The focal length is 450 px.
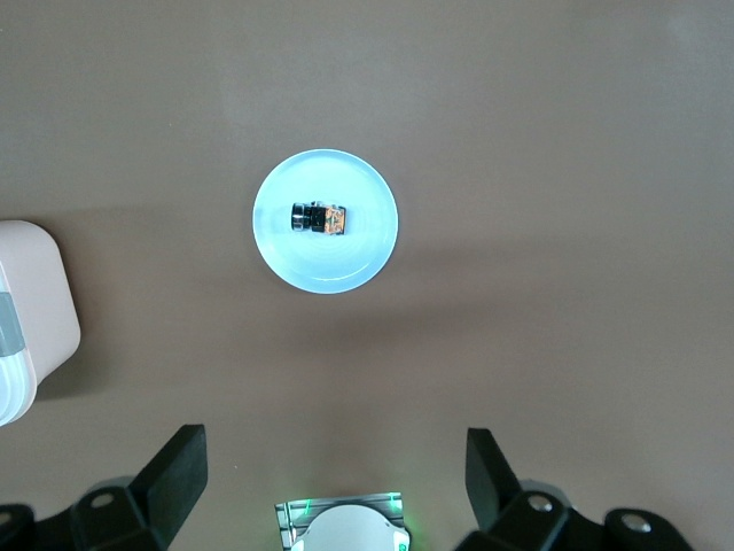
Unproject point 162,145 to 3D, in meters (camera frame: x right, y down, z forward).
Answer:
(-0.261, -0.166, 0.555)

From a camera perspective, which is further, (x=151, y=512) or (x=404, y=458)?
(x=404, y=458)

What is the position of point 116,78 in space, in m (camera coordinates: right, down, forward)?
(-0.309, -0.242, 0.535)

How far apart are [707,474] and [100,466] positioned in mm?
936

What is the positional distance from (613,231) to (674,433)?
338 millimetres

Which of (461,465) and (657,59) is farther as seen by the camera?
(461,465)

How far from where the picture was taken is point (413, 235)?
588mm

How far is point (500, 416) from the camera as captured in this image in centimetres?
65.6

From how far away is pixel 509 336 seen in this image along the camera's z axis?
24.60 inches

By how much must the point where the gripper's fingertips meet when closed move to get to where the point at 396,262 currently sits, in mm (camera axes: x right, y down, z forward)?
(46, -80, 432)

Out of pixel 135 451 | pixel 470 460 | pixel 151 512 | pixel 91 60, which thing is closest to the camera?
pixel 151 512

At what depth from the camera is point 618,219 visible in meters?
0.587

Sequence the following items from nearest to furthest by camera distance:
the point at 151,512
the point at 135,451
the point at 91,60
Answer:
the point at 151,512 → the point at 91,60 → the point at 135,451

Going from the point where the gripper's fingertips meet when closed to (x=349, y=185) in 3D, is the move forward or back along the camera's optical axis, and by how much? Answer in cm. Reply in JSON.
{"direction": "forward", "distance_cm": 40.3}

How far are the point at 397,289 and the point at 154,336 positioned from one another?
0.345 meters

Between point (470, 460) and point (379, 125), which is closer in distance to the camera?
point (470, 460)

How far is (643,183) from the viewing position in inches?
22.68

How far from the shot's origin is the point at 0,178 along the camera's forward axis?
56.0 centimetres

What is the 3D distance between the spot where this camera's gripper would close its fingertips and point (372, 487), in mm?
583

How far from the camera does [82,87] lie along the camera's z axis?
1.762 ft

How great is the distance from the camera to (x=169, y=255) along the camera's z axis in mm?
589

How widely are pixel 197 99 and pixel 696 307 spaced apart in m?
0.725

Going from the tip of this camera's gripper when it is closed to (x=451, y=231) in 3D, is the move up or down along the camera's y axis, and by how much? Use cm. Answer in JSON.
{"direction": "up", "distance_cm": 12.1}

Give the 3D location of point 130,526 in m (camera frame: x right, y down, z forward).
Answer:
(-0.053, 0.055, 0.097)

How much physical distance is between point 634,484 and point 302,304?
1.936 ft

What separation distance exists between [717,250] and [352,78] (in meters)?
0.540

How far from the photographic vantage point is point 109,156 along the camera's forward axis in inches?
21.92
